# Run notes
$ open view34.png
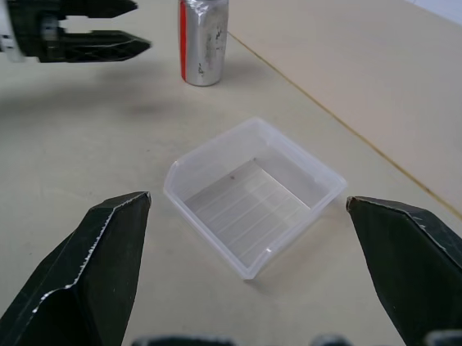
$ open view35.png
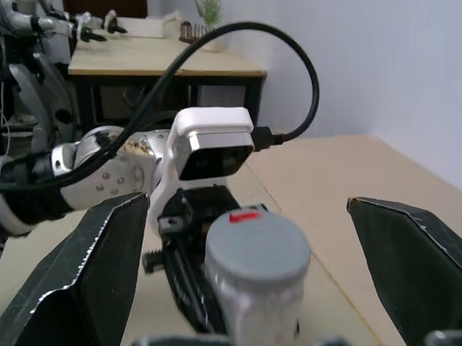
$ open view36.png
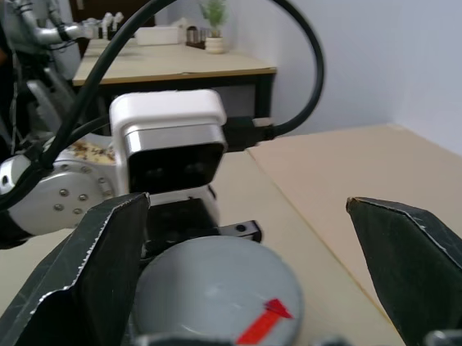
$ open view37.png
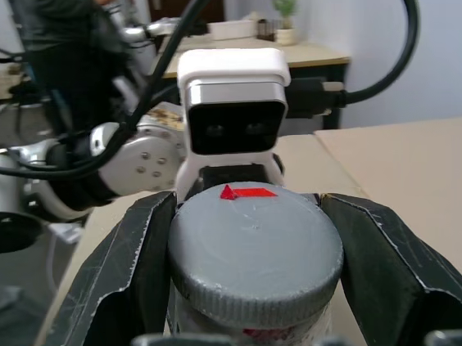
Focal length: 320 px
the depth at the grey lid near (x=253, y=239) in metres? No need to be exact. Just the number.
0.08
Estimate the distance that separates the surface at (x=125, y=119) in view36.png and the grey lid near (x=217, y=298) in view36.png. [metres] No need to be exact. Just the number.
0.08
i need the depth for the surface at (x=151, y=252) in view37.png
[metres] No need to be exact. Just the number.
0.07
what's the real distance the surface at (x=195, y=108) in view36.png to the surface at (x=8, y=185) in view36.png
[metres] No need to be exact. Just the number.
0.14
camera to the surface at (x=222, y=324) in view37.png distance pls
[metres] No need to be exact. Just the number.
0.07
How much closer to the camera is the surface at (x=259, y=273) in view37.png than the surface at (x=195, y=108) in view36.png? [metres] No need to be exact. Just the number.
0.06
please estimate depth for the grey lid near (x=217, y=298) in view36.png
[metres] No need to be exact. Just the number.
0.10
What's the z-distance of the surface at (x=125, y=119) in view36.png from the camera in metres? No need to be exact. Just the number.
0.13
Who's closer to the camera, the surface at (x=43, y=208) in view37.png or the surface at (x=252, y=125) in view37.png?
surface at (x=252, y=125) in view37.png
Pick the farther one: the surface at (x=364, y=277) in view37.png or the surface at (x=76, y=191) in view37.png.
surface at (x=76, y=191) in view37.png
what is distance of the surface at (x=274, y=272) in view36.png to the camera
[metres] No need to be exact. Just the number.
0.10
